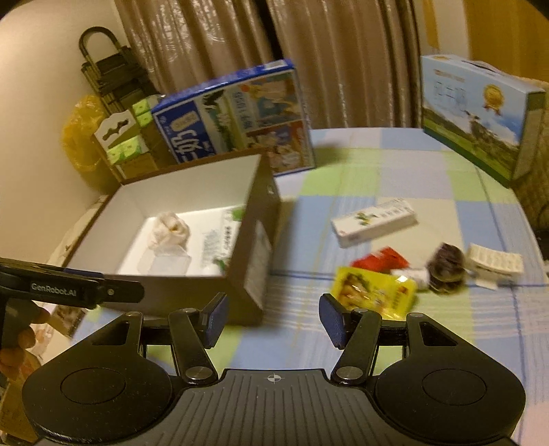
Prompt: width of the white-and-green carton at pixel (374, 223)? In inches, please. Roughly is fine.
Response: 2 in

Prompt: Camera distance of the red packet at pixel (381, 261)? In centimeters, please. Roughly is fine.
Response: 31 cm

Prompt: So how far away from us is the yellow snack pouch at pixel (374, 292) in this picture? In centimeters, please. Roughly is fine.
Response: 29 cm

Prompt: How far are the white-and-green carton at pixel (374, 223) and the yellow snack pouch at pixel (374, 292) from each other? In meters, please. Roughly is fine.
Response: 0.11 m

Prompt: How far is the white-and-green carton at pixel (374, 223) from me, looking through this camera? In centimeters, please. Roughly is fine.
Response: 35 cm

